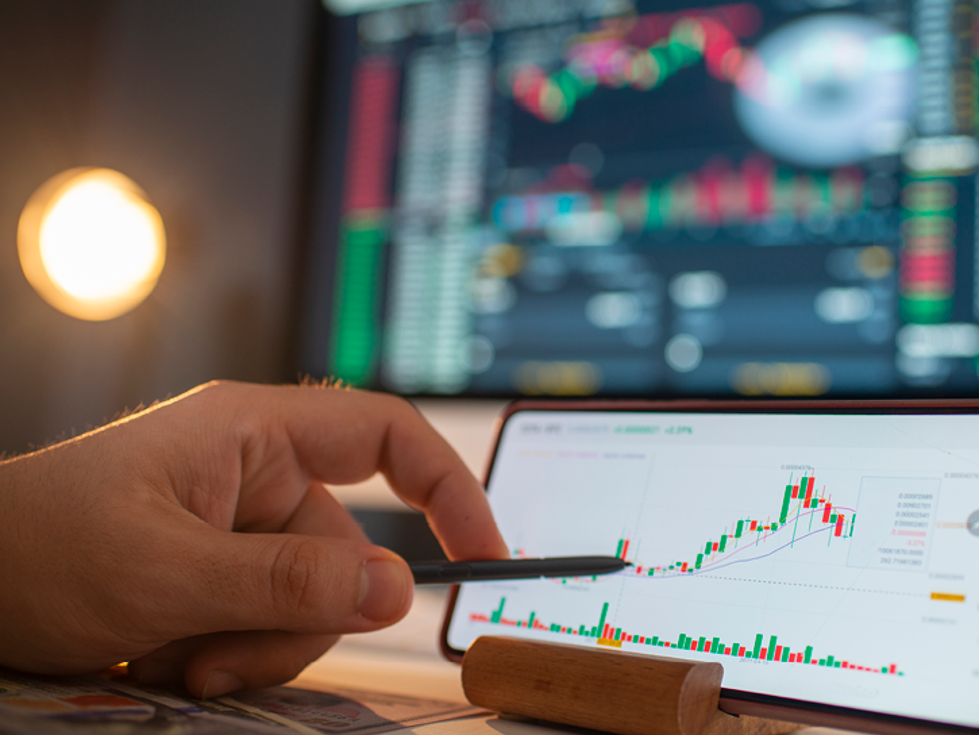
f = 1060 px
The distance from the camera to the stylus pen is 0.310 m.
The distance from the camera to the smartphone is 0.291 m.
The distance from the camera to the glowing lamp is 0.661 m.
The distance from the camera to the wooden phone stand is 0.276 m.
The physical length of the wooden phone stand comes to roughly 0.090 m.
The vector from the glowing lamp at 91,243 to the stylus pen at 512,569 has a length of 0.480 m.
